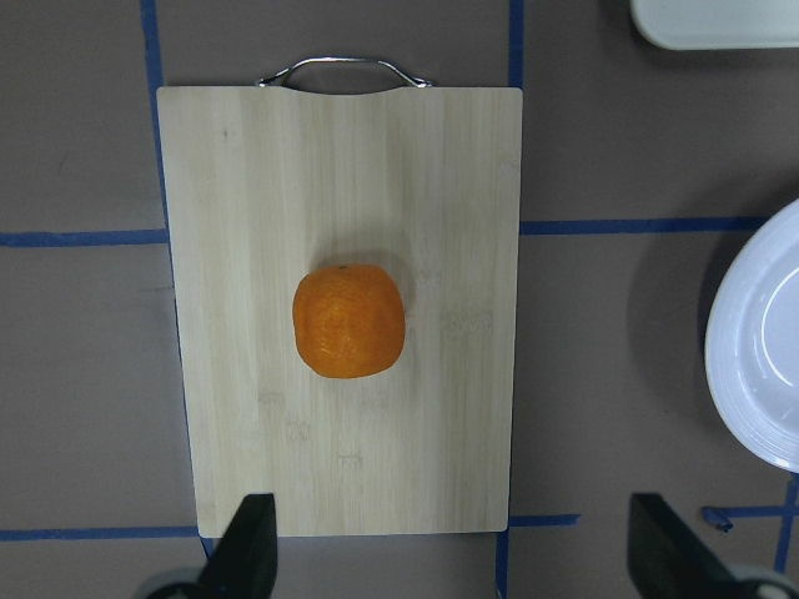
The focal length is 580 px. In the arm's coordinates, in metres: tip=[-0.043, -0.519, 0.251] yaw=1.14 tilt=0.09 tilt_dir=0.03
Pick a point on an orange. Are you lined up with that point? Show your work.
Orange: at (347, 312)
Spot straight below the gripper: (408, 314)
Gap right in the picture ≈ -0.038 m
Gap up in the picture ≈ 0.016 m
Picture right, in the arm's axes = (cos(yaw), sin(yaw)) = (cos(1.14), sin(1.14)) = (0.418, 0.909)
Picture up, in the arm's axes = (-sin(yaw), cos(yaw)) = (-0.909, 0.418)
Move = gap right × picture right + gap up × picture up = -0.038 × (0.418, 0.909) + 0.016 × (-0.909, 0.418) = (-0.030, -0.028) m
Target = tip + move = (-0.043, -0.519) + (-0.030, -0.028) = (-0.073, -0.547) m
Length of the move = √((-0.030)² + (-0.028)²) = 0.041 m
Lined up (within 0.02 m)? 0.041 ≥ 0.02, so no
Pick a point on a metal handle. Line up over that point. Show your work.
Metal handle: at (279, 80)
Spot straight below the gripper: (408, 314)
Gap right in the picture ≈ -0.082 m
Gap up in the picture ≈ 0.161 m
Picture right, in the arm's axes = (cos(yaw), sin(yaw)) = (cos(1.14), sin(1.14)) = (0.418, 0.909)
Picture up, in the arm's axes = (-sin(yaw), cos(yaw)) = (-0.909, 0.418)
Move = gap right × picture right + gap up × picture up = -0.082 × (0.418, 0.909) + 0.161 × (-0.909, 0.418) = (-0.181, -0.007) m
Target = tip + move = (-0.043, -0.519) + (-0.181, -0.007) = (-0.224, -0.526) m
Length of the move = √((-0.181)² + (-0.007)²) = 0.181 m
Lined up to begin with (within 0.02 m)? 0.181 ≥ 0.02, so no
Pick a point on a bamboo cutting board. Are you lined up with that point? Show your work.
Bamboo cutting board: at (290, 181)
Spot straight below the gripper: (408, 314)
Gap right in the picture ≈ -0.077 m
Gap up in the picture ≈ 0.094 m
Picture right, in the arm's axes = (cos(yaw), sin(yaw)) = (cos(1.14), sin(1.14)) = (0.418, 0.909)
Picture up, in the arm's axes = (-sin(yaw), cos(yaw)) = (-0.909, 0.418)
Move = gap right × picture right + gap up × picture up = -0.077 × (0.418, 0.909) + 0.094 × (-0.909, 0.418) = (-0.118, -0.031) m
Target = tip + move = (-0.043, -0.519) + (-0.118, -0.031) = (-0.161, -0.550) m
Length of the move = √((-0.118)² + (-0.031)²) = 0.122 m
Lined up (within 0.02 m)? 0.122 ≥ 0.02, so no
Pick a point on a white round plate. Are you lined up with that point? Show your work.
White round plate: at (753, 327)
Spot straight below the gripper: (408, 314)
Gap right in the picture ≈ 0.250 m
Gap up in the picture ≈ -0.017 m
Picture right, in the arm's axes = (cos(yaw), sin(yaw)) = (cos(1.14), sin(1.14)) = (0.418, 0.909)
Picture up, in the arm's axes = (-sin(yaw), cos(yaw)) = (-0.909, 0.418)
Move = gap right × picture right + gap up × picture up = 0.250 × (0.418, 0.909) + (-0.017) × (-0.909, 0.418) = (0.120, 0.220) m
Target = tip + move = (-0.043, -0.519) + (0.120, 0.220) = (0.077, -0.299) m
Length of the move = √(0.120² + 0.220²) = 0.251 m
Lined up (within 0.02 m)? 0.251 ≥ 0.02, so no
